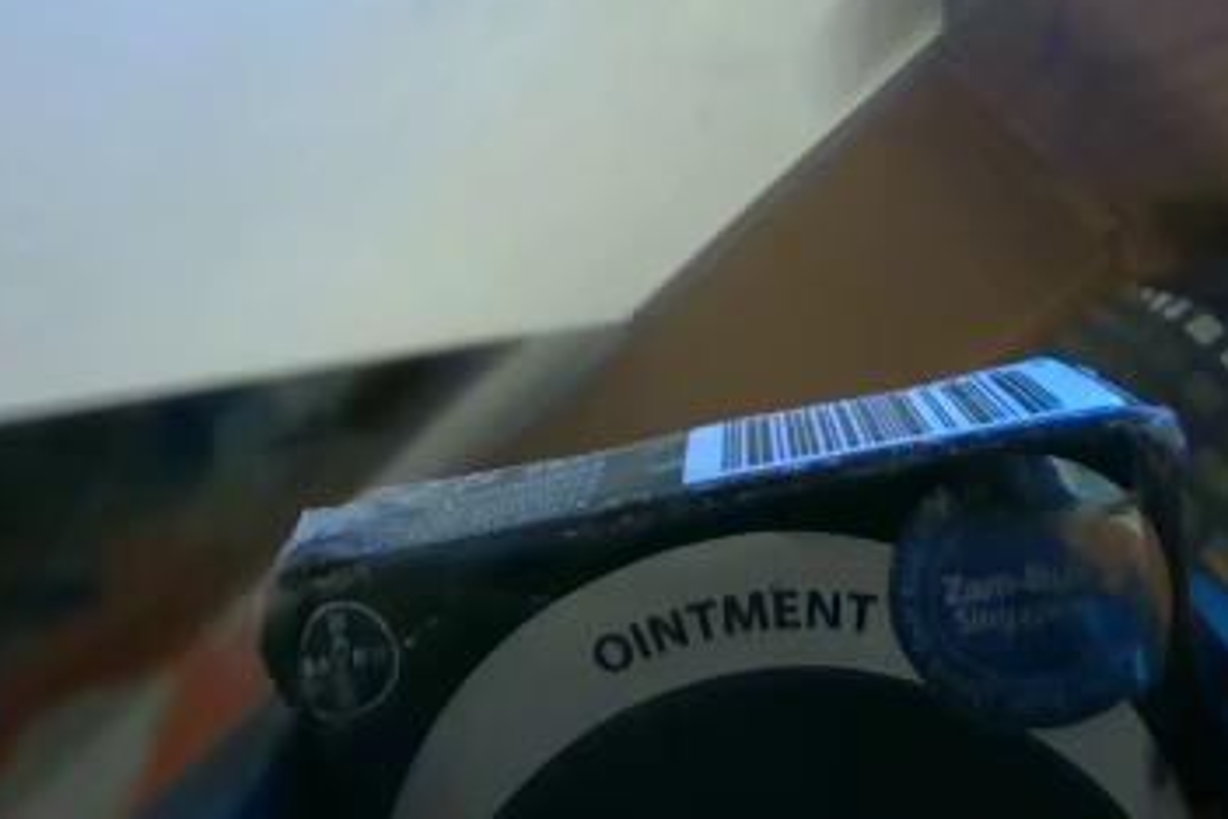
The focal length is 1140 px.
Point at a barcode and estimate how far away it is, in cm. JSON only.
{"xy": [1019, 393], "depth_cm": 7.5}
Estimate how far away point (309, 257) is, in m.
0.366
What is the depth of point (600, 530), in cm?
6.8
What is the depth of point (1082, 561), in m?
0.067
